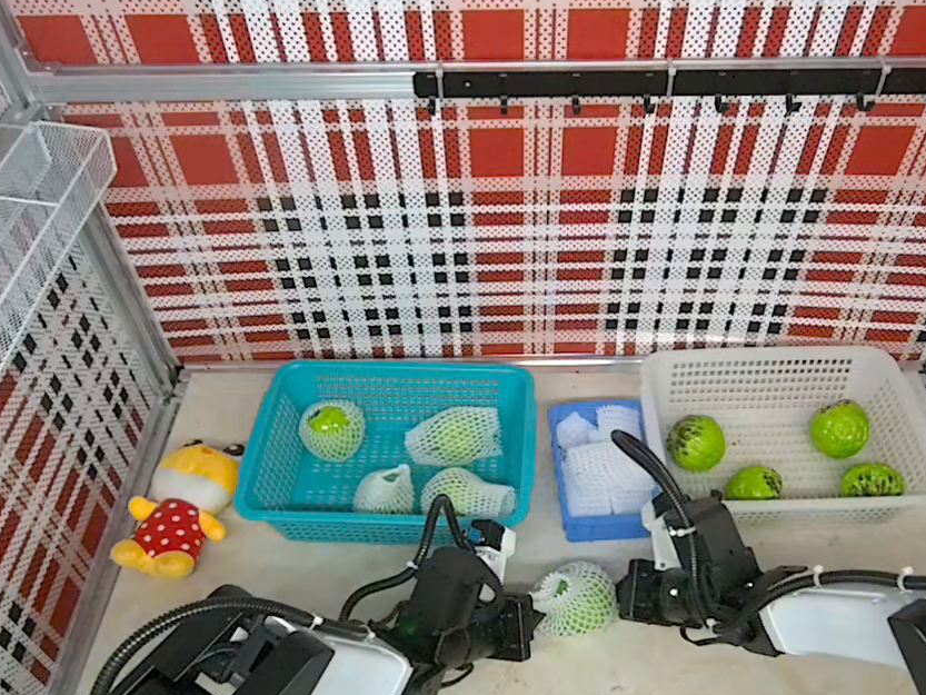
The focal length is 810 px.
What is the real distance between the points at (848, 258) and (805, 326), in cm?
12.5
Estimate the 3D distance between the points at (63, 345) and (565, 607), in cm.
70.0
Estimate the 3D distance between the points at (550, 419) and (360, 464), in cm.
26.7
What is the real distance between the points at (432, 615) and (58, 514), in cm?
55.2
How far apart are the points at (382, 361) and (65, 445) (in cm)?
45.9
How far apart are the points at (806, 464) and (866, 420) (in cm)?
9.5
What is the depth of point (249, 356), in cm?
128.1
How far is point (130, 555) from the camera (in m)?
0.95
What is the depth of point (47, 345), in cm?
98.7
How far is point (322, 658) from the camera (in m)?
0.52
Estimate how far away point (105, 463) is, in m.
1.12
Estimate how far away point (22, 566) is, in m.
0.93
